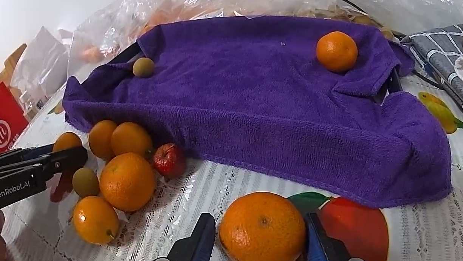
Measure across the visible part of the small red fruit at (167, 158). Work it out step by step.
Actual size ~ 2.4 cm
Endpoints: (161, 145), (176, 177)
Size in pixels = sqrt((176 - 161)**2 + (177 - 145)**2) = 35 px
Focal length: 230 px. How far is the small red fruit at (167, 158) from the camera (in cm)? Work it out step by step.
Distance from the camera = focal length * actual size / size in pixels = 230 * 2.4 / 35 = 15.8 cm
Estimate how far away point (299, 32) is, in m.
0.255
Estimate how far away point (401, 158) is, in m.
0.110
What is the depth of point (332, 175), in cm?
13.2
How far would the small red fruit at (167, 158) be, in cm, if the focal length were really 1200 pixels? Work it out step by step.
Distance from the camera = focal length * actual size / size in pixels = 1200 * 2.4 / 35 = 82.3 cm
